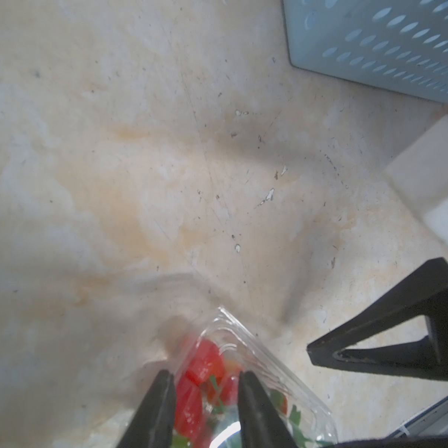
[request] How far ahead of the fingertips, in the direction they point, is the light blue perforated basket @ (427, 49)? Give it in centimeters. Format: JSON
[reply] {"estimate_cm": 14.3}
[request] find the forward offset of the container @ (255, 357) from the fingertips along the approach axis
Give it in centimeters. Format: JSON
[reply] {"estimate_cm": 3.9}
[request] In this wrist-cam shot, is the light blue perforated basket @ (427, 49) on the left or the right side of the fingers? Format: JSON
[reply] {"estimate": "right"}
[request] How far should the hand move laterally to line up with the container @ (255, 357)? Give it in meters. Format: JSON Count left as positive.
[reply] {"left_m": -0.036}
